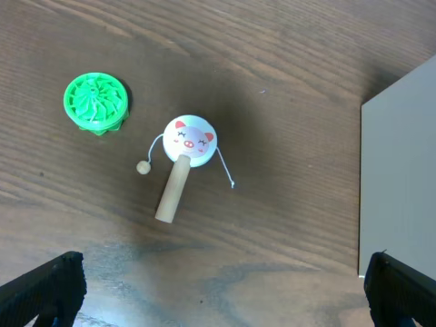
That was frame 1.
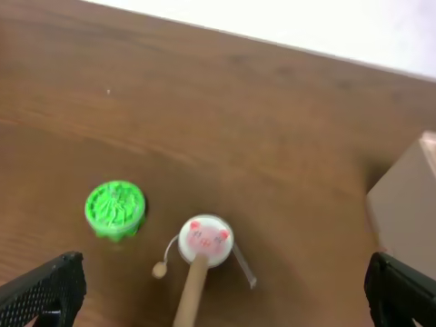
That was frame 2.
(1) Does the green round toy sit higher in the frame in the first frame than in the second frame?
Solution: Yes
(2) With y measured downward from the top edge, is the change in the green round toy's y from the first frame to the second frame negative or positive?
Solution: Positive
